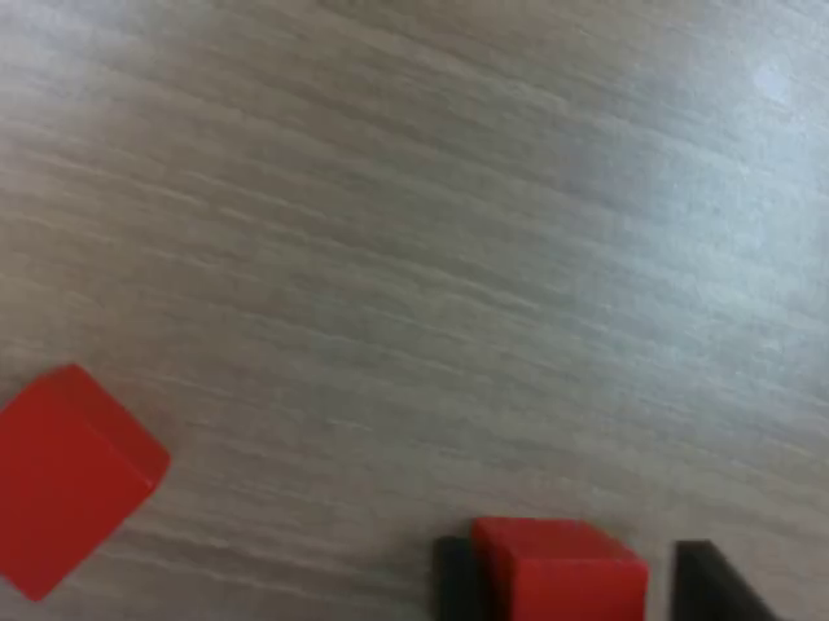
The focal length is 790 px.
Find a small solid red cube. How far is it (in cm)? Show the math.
Location: (560, 569)
Endpoints: (488, 569), (647, 569)
Size in pixels = 647 - 488 = 159 px
True size ≈ 2.8 cm
Depth = focal length · true size / size in pixels = 790 · 2.8 / 159 = 13.9 cm
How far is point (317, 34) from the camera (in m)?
0.153
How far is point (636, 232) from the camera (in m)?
0.168
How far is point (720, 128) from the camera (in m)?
0.171
